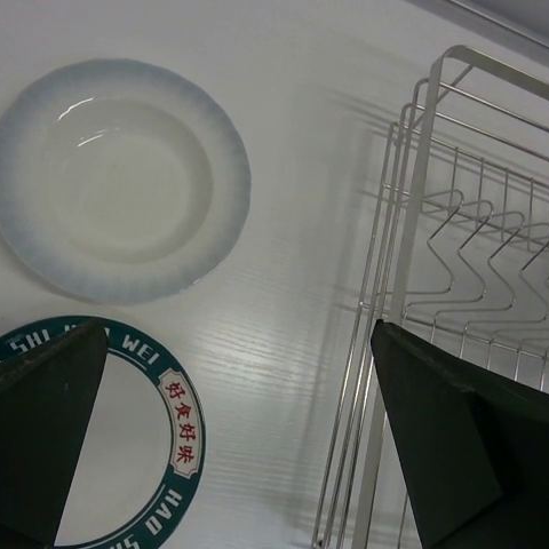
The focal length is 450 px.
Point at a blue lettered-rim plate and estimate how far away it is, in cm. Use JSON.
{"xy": [157, 378], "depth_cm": 32.3}
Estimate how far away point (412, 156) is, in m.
0.424
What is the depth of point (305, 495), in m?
0.345
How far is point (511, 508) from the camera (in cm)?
7.0
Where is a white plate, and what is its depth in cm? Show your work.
Pixel: (119, 182)
Edges: (80, 295), (156, 66)
Apparent size = sqrt((156 - 80)^2 + (295 - 66)^2) = 241 px
Actual size ≈ 18.0 cm
Distance from the camera = focal length * actual size / apparent size = 450 * 18.0 / 241 = 33.6 cm
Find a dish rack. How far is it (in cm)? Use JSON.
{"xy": [493, 262], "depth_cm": 43.2}
